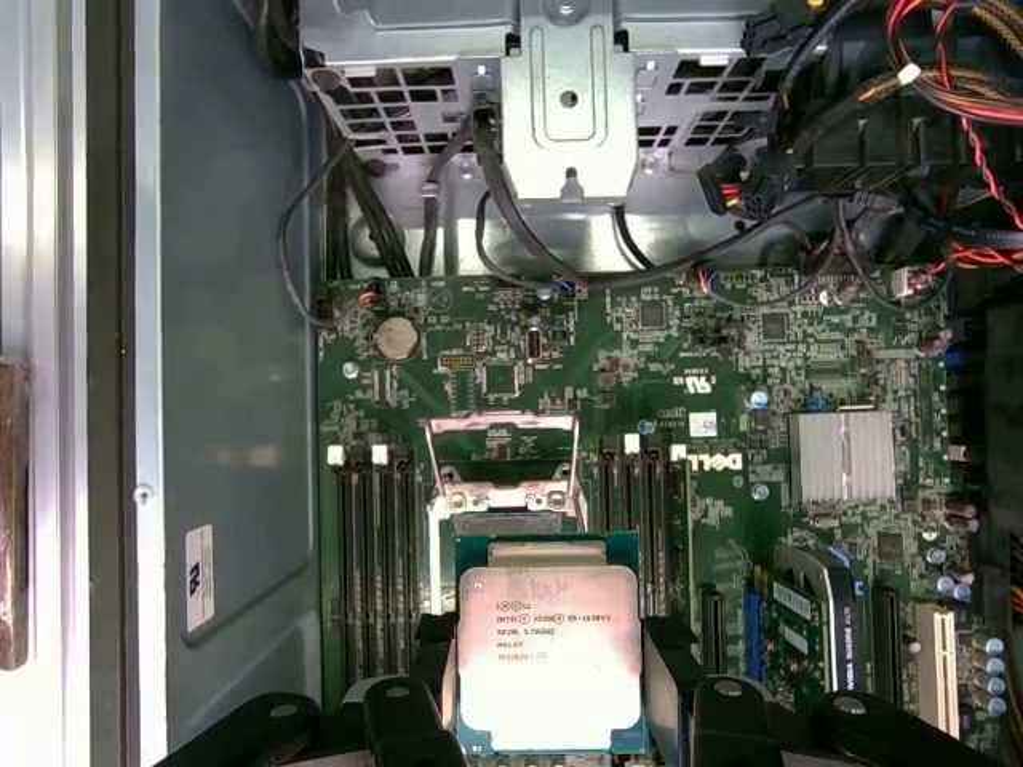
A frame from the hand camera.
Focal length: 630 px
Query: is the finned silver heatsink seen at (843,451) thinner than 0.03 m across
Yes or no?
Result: no
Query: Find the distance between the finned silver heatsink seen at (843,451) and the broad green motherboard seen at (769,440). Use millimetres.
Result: 32 mm
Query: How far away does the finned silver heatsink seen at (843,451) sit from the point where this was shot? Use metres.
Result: 0.292 m
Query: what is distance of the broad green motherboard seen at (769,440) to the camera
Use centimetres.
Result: 30.1 cm
